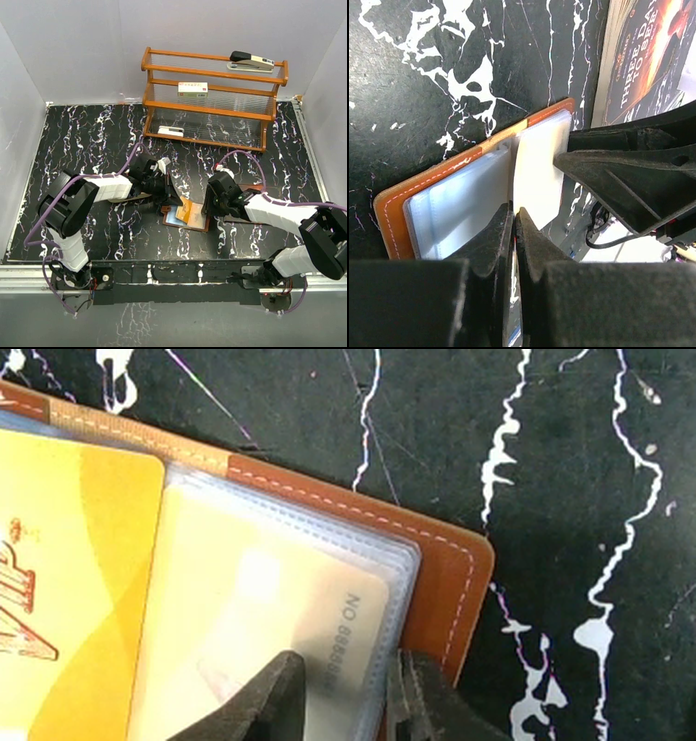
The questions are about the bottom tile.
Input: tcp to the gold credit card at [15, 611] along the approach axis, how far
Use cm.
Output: 1.2 cm
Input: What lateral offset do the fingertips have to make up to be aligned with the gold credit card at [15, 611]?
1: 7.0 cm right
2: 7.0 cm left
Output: 2
